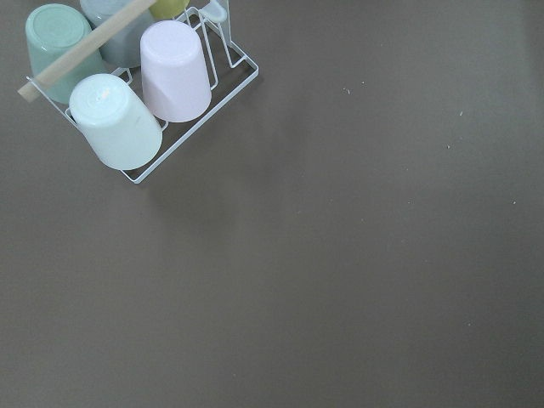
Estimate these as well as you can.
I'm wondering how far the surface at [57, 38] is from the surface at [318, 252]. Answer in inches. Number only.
14.6

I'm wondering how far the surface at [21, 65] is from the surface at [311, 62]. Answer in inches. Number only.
15.7

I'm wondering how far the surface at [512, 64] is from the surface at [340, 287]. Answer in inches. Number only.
16.6

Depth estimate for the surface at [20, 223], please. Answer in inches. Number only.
19.5

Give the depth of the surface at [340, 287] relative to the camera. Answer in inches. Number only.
19.9

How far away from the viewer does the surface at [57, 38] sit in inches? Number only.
14.8

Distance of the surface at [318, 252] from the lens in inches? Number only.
20.2

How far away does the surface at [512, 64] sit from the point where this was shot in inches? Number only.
23.0

